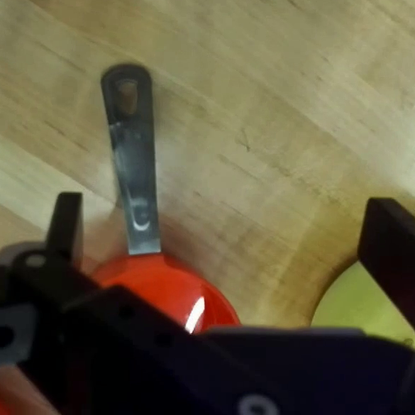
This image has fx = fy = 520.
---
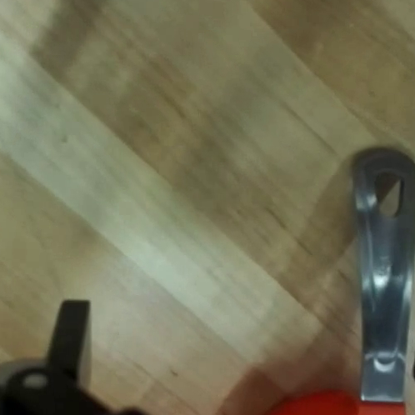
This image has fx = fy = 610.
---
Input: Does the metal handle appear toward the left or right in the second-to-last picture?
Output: left
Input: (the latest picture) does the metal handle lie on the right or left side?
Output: right
